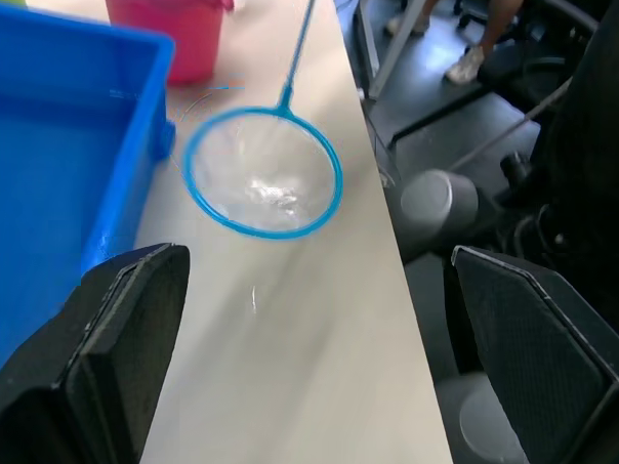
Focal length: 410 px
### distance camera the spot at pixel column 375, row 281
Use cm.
27.8 cm

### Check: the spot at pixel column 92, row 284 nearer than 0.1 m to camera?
Yes

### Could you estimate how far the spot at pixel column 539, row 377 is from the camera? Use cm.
6.9 cm

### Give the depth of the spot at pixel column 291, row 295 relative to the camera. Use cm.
25.8 cm

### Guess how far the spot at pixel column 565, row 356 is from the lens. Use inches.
2.5 in

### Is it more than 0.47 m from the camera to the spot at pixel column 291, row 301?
No

